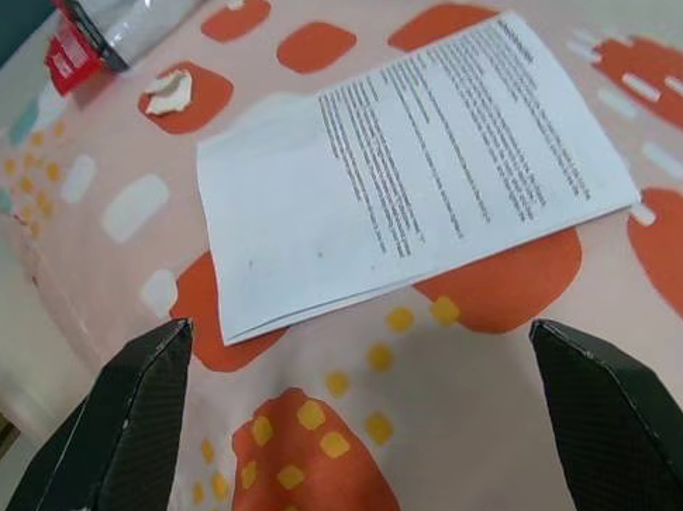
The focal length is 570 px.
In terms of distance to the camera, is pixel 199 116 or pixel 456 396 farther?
pixel 199 116

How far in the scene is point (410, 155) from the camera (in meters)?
0.239

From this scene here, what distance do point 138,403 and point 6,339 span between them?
49.8 cm

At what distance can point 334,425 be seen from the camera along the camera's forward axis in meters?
0.195

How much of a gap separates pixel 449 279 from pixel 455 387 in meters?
0.039

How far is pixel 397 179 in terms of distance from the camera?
0.770ft

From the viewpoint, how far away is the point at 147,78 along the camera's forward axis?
1.168 feet

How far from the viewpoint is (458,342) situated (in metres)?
0.196

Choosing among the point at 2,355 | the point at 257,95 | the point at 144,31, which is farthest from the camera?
the point at 2,355

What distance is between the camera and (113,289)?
285mm

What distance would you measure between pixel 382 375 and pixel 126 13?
33.4 cm

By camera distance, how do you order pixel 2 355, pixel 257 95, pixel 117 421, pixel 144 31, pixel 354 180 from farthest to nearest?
pixel 2 355 > pixel 144 31 > pixel 257 95 > pixel 354 180 > pixel 117 421

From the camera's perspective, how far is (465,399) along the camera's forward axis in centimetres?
18.8

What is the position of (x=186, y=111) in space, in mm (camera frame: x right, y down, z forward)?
(-89, -82, 319)

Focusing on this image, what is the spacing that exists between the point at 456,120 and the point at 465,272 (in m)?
0.073

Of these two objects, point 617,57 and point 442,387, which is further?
point 617,57

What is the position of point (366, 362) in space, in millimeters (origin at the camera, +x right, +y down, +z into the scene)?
(9, 38, 200)

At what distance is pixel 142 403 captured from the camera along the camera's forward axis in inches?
3.17

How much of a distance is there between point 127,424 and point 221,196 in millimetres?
201

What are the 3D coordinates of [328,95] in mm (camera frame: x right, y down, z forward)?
(-7, -79, 279)

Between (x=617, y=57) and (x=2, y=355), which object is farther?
(x=2, y=355)

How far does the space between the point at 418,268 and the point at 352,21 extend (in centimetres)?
17.4

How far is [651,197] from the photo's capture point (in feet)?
0.691
